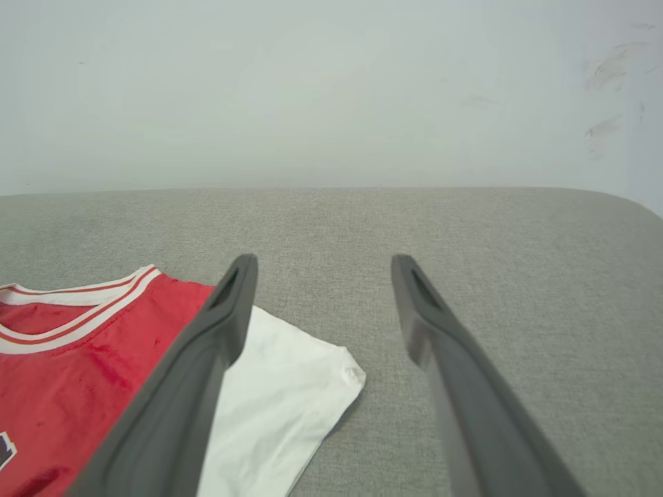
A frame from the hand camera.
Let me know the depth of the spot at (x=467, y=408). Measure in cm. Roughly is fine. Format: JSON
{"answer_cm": 7}
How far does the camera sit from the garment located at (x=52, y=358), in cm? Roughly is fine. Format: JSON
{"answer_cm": 23}
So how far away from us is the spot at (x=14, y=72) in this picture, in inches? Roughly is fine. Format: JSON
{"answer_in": 22}
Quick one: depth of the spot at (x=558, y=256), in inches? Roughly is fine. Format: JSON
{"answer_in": 12}
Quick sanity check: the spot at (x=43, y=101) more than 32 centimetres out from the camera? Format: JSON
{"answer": true}
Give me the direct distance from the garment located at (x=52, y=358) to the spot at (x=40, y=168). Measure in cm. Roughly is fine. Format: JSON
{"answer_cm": 66}
